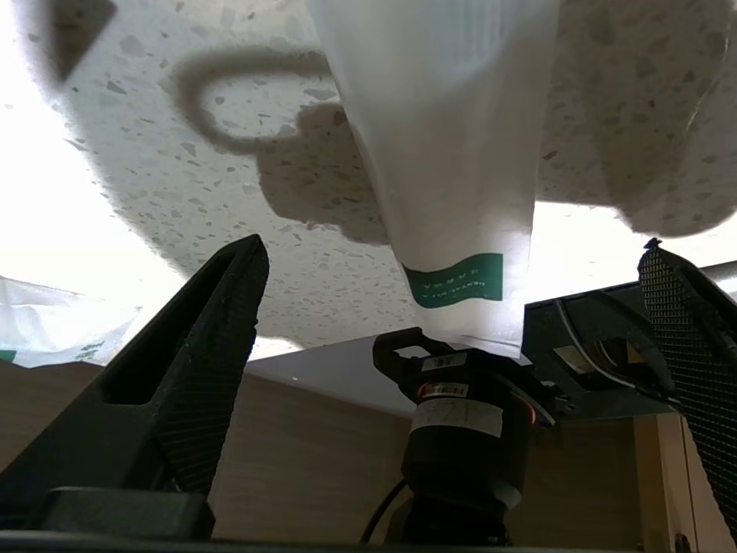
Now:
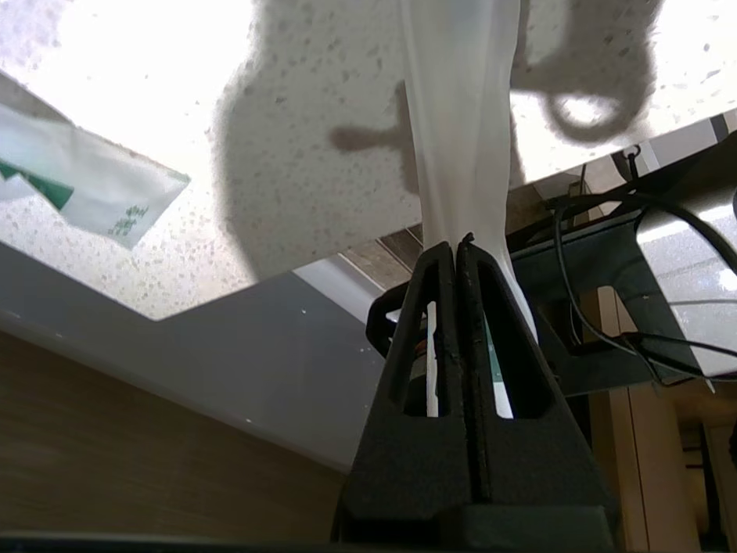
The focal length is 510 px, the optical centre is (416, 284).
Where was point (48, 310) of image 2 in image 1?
hidden
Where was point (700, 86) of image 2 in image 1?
[699, 245]
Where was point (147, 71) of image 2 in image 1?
[54, 245]
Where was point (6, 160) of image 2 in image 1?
out of view
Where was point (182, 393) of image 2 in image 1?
hidden
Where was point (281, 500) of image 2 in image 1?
[330, 444]
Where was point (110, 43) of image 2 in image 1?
[4, 227]
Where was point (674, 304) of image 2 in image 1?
hidden
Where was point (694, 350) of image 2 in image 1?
hidden
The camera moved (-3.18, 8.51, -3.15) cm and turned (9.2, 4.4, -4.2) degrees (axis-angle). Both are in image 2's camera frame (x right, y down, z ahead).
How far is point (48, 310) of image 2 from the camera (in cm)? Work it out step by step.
In image 1: hidden, so can't triangulate
Depth ~ 101.4 cm
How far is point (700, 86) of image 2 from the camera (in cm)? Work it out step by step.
In image 1: (699, 245)
Lens distortion: small
Corrected for the turn = (699, 245) rotated by (-9.2, -4.4, 4.2) degrees = (650, 346)
Parallax in y = 346 - 86 = 260 px
Pixels from centre = 346 - 284 = 62 px
Depth = (focal length * move down - pixels from centre * move ahead) / parallax = (510 * 8.51 - 62 * (-3.15)) / 260 = (4340.1 - (-195.3)) / 260 = 4535.4 / 260 = 17.4 cm
